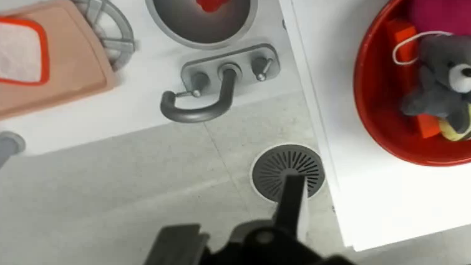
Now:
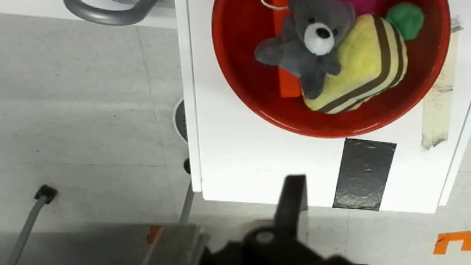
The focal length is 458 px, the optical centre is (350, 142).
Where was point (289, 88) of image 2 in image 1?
[429, 128]
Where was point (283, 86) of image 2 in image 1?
[423, 129]
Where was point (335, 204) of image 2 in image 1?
out of view
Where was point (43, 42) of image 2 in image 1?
[121, 151]
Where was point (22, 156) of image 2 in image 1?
[129, 259]
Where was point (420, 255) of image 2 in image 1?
out of view
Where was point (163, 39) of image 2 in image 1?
[223, 113]
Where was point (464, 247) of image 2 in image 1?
out of view
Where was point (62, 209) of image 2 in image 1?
out of view
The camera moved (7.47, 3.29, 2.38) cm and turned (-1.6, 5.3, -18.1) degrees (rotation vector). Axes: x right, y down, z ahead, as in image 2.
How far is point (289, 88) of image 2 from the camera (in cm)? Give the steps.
In image 1: (429, 128)
Lens distortion: small
With the camera's turn undone = (429, 128) rotated by (1.6, -5.3, 18.1) degrees = (389, 134)
Parallax in x = 389 − 289 = 100 px
Pixels from centre = 389 − 350 = 39 px
Depth = (focal length × move right − pixels from centre × move ahead) ÷ parallax = (458 × 7.47 − 39 × 2.38) ÷ 100 = (3421.26 − 92.82) ÷ 100 = 3328.44 ÷ 100 = 33.3 cm
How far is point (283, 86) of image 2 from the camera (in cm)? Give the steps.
In image 1: (423, 129)
Lens distortion: small
With the camera's turn undone = (423, 129) rotated by (1.6, -5.3, 18.1) degrees = (383, 133)
Parallax in x = 383 − 283 = 100 px
Pixels from centre = 383 − 350 = 33 px
Depth = (focal length × move right − pixels from centre × move ahead) ÷ parallax = (458 × 7.47 − 33 × 2.38) ÷ 100 = (3421.26 − 78.54) ÷ 100 = 3342.72 ÷ 100 = 33.4 cm
